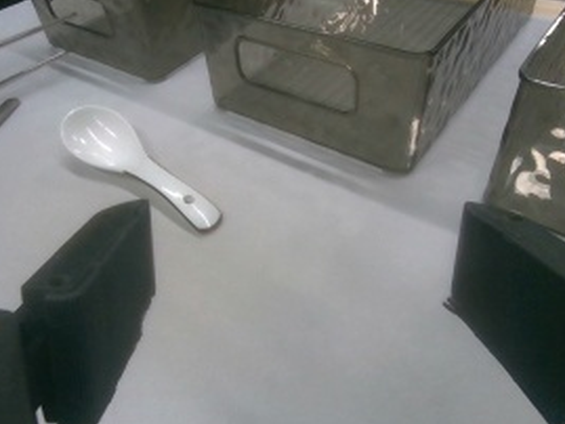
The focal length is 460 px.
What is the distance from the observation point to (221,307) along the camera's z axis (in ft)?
0.700

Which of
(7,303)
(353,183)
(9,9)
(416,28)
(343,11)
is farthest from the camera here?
(9,9)

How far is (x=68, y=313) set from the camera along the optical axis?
6.3 cm

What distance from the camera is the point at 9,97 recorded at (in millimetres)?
353

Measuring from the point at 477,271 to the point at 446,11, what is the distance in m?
0.387

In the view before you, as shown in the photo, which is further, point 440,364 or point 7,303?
point 7,303

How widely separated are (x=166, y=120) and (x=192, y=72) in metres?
0.067

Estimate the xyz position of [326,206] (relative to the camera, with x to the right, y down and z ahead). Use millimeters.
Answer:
(24, -3, 255)

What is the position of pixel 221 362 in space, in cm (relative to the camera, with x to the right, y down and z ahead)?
(-2.6, 6.4, 19.5)

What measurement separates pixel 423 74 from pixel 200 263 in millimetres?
143

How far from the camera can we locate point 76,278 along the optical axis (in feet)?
0.219

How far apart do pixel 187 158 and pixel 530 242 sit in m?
0.234

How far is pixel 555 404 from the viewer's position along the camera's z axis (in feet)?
0.253

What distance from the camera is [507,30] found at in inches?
13.28

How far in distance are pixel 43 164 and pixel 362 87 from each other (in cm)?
21.0

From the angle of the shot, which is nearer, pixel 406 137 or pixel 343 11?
pixel 406 137

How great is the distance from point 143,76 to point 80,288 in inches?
12.88

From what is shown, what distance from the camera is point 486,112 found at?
0.306 m

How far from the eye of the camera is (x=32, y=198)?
0.271m

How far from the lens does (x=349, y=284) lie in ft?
0.718

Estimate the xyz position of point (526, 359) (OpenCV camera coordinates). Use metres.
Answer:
(0.043, 0.026, 0.083)

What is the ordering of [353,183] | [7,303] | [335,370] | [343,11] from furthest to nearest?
[343,11] → [353,183] → [7,303] → [335,370]
